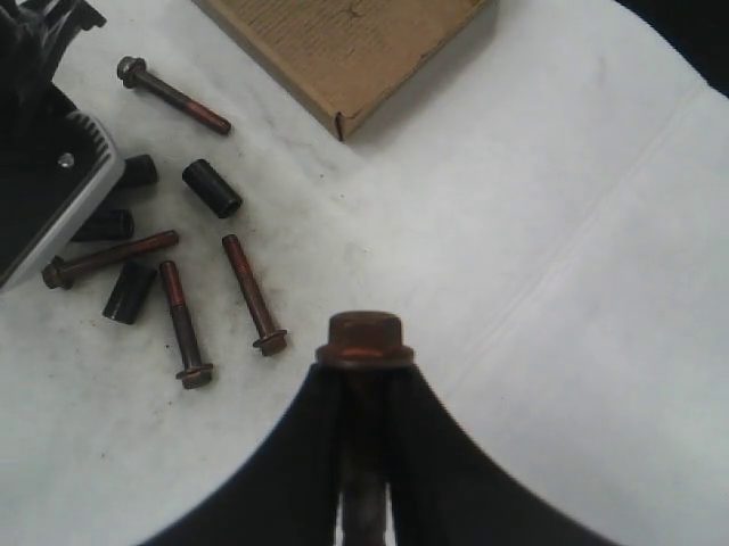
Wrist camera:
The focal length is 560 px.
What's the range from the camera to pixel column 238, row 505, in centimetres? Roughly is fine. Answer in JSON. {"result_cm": 7}
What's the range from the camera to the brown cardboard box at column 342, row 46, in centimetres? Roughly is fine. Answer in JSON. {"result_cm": 36}
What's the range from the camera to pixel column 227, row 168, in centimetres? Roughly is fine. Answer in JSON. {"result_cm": 35}
